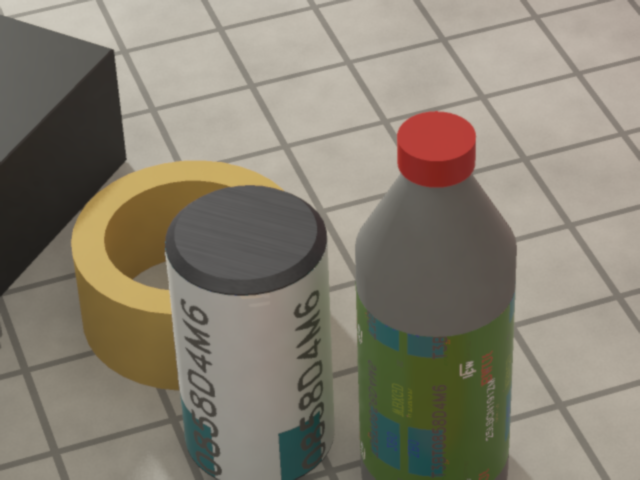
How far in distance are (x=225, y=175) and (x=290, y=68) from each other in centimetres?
15.5

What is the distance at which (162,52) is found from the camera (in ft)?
3.871

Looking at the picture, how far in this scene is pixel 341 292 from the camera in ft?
3.391

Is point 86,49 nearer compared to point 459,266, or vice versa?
point 459,266

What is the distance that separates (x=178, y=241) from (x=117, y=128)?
8.80 inches

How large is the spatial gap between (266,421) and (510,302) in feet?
0.392

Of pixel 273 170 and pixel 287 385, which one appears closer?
pixel 287 385

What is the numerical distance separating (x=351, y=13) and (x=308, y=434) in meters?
0.344

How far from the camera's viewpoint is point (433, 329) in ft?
2.783

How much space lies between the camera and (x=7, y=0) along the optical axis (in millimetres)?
1221

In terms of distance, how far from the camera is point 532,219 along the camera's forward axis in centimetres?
106.9

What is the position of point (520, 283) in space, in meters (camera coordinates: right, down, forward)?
(0.095, 0.021, 1.035)

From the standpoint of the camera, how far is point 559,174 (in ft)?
3.588

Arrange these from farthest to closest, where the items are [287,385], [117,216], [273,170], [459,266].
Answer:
[273,170]
[117,216]
[287,385]
[459,266]

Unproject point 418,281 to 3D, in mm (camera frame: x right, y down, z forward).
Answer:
(38, 16, 838)

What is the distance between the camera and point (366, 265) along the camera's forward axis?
2.794 ft

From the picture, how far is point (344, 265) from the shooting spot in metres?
1.048

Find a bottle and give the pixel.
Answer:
(435, 315)
